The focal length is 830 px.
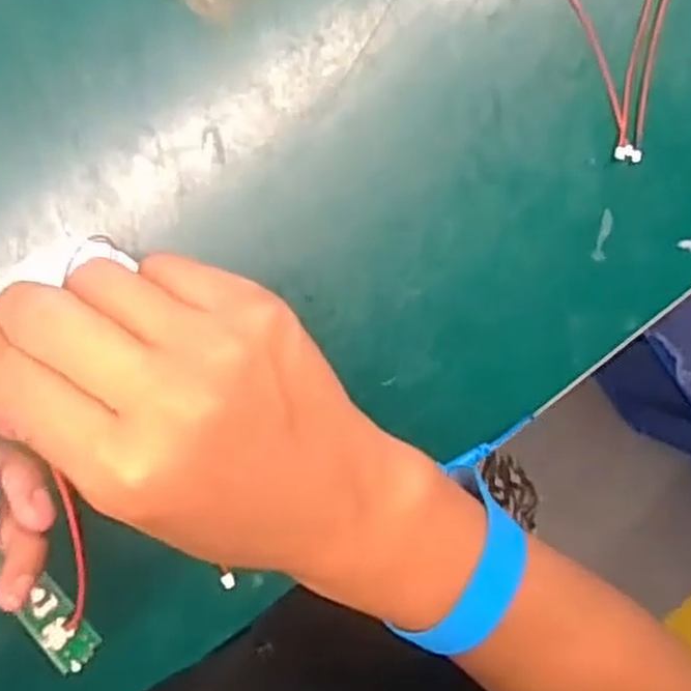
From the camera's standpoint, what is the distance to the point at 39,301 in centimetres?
21.7

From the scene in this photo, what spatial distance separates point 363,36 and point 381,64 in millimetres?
16

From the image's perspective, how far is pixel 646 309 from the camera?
413 millimetres

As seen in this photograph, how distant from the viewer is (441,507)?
0.930 ft

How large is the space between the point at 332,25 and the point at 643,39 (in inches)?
6.12

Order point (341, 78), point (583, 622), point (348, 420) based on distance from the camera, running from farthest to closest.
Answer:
point (341, 78)
point (583, 622)
point (348, 420)

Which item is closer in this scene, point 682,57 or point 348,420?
point 348,420

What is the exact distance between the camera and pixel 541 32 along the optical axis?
0.390 m

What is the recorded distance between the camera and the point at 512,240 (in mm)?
399

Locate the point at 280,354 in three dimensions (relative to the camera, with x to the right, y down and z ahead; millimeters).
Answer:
(-19, 2, 239)

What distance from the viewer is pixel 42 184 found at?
1.222 ft

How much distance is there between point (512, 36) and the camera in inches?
15.26

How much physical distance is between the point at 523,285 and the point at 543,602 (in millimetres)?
153

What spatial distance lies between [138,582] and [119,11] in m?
0.263

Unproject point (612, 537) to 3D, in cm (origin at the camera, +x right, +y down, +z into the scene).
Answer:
(45.4, 32.3, 141.9)

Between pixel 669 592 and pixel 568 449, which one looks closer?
pixel 669 592

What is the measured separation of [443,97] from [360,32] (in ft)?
0.163

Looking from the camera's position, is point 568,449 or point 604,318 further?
point 568,449

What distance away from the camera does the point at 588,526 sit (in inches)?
57.31

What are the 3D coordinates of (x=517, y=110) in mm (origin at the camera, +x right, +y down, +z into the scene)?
(83, -113, 392)

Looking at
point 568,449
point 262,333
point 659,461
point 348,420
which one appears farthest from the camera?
point 568,449

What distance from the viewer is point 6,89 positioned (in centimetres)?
36.6

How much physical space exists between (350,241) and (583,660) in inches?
7.97
